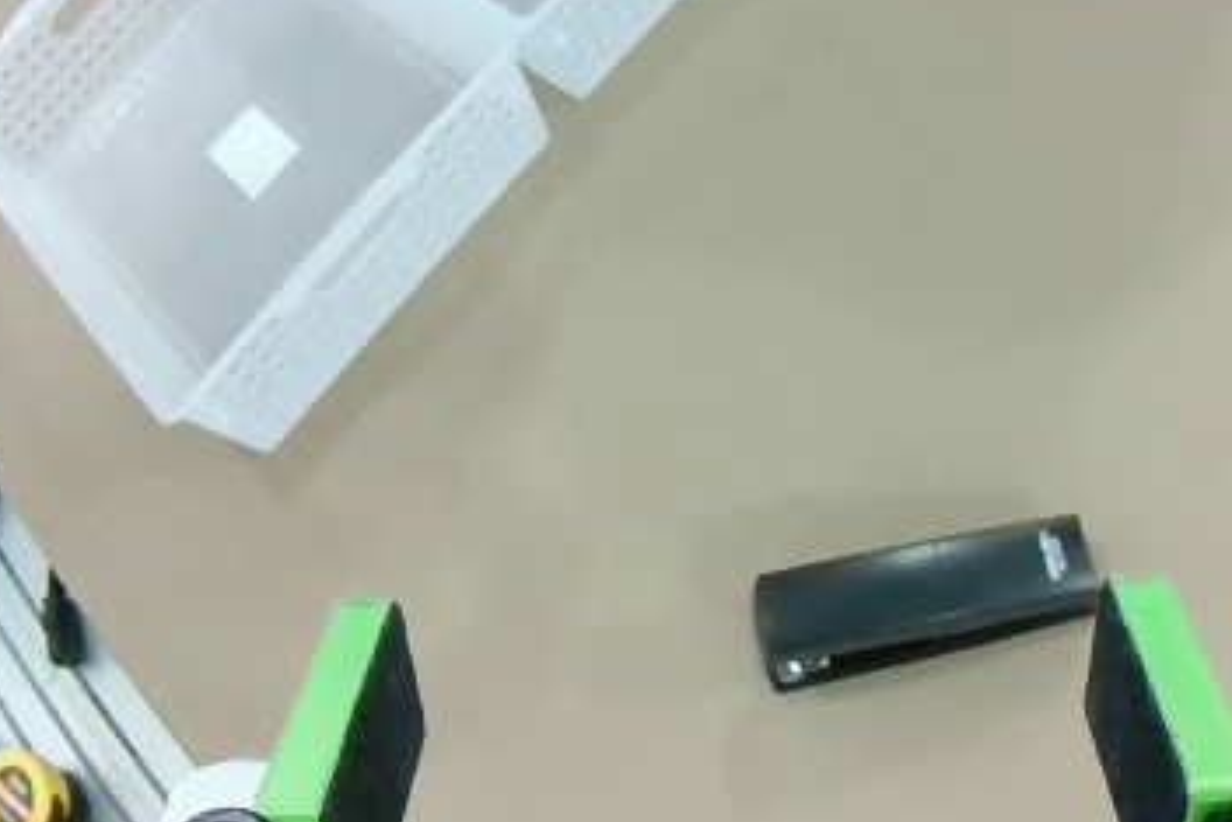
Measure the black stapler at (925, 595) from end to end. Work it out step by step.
Actual size: about 11.4 cm
Endpoints: (756, 638), (1089, 555)
Apparent size = sqrt((1089 - 756)^2 + (638 - 555)^2) = 343 px
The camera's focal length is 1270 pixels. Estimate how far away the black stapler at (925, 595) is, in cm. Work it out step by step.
Distance = focal length * actual size / apparent size = 1270 * 11.4 / 343 = 42.2 cm
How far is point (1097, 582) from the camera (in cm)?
40.2
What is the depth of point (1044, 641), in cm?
42.5
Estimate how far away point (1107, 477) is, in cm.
44.5
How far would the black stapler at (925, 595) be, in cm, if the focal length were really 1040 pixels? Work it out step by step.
Distance = focal length * actual size / apparent size = 1040 * 11.4 / 343 = 34.6 cm
